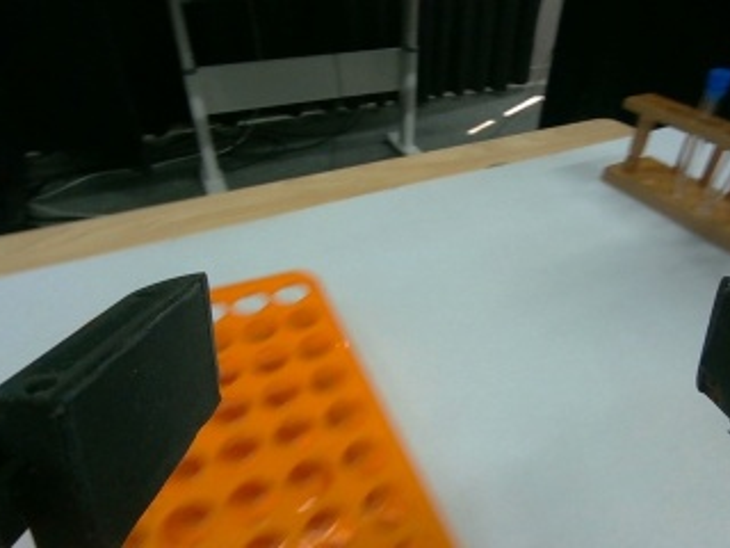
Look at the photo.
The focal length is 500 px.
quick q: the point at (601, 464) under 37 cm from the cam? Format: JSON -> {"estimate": true}
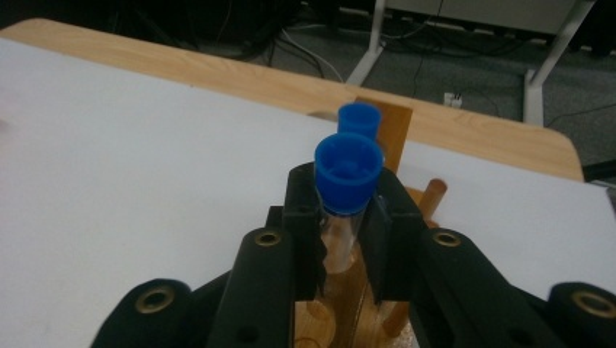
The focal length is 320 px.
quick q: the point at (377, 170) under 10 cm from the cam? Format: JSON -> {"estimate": true}
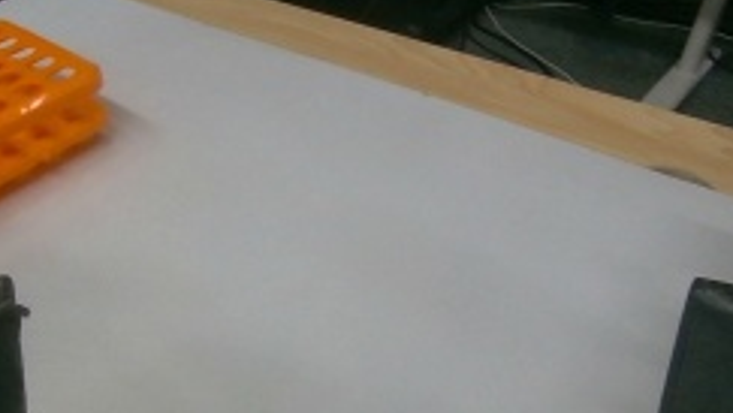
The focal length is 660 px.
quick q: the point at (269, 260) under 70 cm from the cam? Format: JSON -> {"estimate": true}
